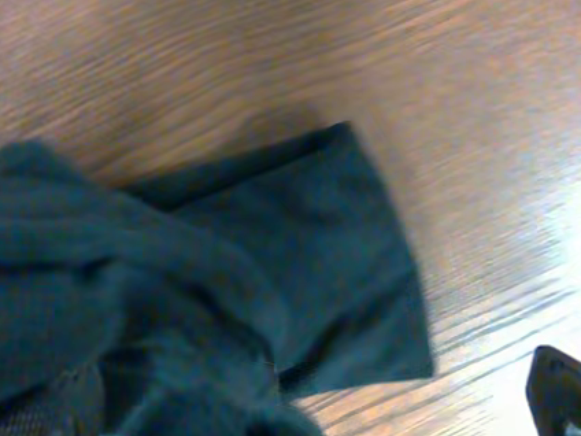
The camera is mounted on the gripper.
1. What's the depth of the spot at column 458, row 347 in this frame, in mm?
221 mm
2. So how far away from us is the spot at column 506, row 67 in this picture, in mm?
218 mm
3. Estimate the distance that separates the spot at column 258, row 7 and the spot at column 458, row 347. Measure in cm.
20 cm
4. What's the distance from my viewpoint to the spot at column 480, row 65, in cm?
22 cm
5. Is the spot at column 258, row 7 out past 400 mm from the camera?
no
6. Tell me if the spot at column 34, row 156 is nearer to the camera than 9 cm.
no
